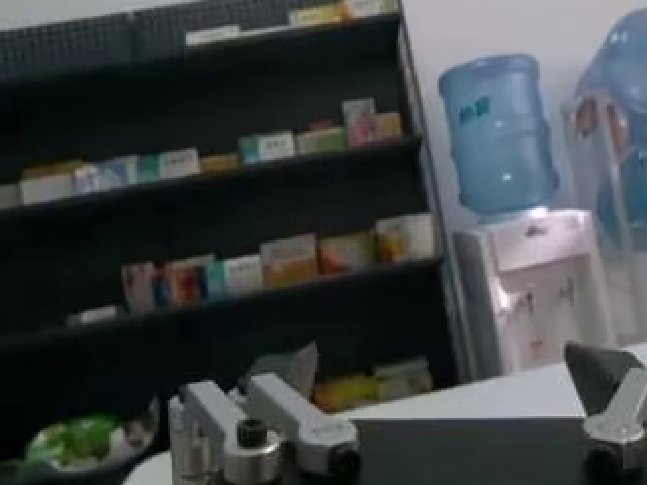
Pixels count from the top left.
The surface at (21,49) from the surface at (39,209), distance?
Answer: 1.6 feet.
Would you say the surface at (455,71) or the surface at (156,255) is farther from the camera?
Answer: The surface at (156,255).
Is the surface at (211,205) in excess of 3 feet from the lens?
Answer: Yes.
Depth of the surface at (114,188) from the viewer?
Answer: 5.6 feet.
